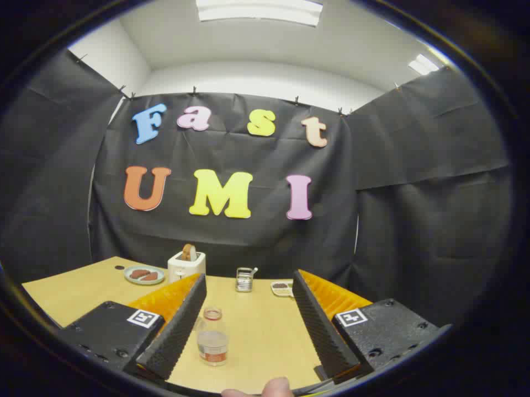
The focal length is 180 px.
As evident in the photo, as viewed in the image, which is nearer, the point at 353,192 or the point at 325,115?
the point at 353,192

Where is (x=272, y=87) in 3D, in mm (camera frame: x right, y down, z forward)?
(93, -1140, 1328)

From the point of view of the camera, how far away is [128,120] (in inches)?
40.99

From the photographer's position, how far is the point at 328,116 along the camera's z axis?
1254mm

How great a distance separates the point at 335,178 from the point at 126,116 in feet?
5.756

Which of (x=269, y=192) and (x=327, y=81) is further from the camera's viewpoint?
(x=327, y=81)

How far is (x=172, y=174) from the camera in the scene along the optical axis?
39.50 inches

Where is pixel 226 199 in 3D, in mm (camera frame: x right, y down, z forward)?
(-220, 5, 1010)

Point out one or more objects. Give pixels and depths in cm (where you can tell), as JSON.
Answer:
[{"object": "white toaster", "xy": [186, 265], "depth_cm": 56.8}, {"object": "small white dish", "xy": [282, 288], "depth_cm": 69.1}, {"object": "plate", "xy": [144, 274], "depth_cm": 63.5}, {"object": "wooden table", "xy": [259, 332], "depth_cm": 38.1}, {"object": "glass cup", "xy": [244, 278]}, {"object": "small clear bottle", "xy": [213, 337]}]

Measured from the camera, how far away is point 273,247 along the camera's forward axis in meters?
0.982

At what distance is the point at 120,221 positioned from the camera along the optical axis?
34.28 inches

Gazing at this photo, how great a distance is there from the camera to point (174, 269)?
0.549 metres

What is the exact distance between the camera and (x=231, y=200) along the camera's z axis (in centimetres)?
101.3

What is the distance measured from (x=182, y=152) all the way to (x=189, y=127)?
241 mm

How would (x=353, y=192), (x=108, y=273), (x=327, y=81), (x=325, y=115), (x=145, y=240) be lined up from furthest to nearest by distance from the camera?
(x=327, y=81) → (x=325, y=115) → (x=353, y=192) → (x=145, y=240) → (x=108, y=273)

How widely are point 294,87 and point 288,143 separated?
804mm

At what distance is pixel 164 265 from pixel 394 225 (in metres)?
1.317

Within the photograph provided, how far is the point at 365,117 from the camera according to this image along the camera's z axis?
104.2 centimetres
